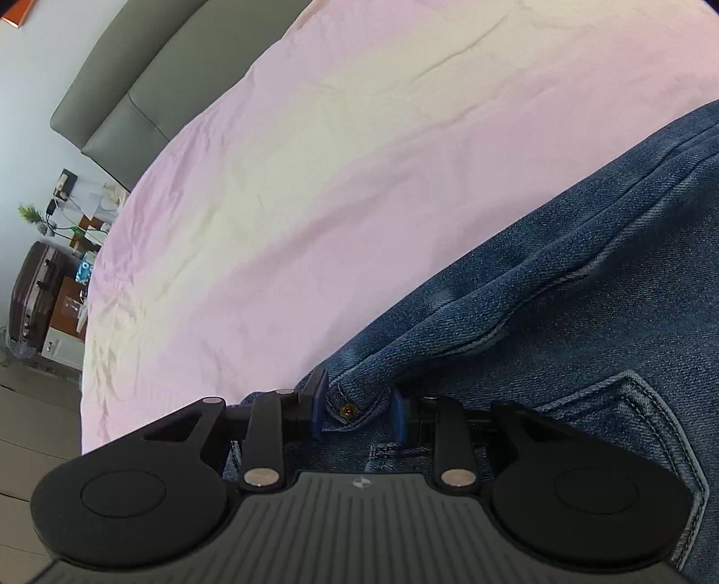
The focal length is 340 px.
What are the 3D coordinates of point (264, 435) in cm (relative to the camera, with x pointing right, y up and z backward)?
(-2.5, -3.5, -7.6)

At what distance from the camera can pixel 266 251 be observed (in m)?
0.29

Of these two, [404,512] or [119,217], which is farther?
[119,217]

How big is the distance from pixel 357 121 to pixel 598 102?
216 mm

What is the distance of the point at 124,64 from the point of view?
60.7 centimetres

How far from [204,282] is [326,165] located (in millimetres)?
181

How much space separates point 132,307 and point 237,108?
0.38m

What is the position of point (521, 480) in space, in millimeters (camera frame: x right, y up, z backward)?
(32, -37, -55)

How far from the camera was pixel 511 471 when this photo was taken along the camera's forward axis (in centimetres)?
5.8

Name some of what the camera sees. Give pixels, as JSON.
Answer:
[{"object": "jeans", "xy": [562, 291]}]

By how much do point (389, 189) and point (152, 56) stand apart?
0.95 meters

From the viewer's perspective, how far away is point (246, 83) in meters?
0.49

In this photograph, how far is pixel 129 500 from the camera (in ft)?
0.14

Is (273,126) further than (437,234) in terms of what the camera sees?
Yes

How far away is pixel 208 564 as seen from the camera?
3.5cm

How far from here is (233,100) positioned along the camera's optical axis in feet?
1.61

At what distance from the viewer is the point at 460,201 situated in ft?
0.65

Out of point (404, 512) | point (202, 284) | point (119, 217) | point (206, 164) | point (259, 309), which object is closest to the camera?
point (404, 512)
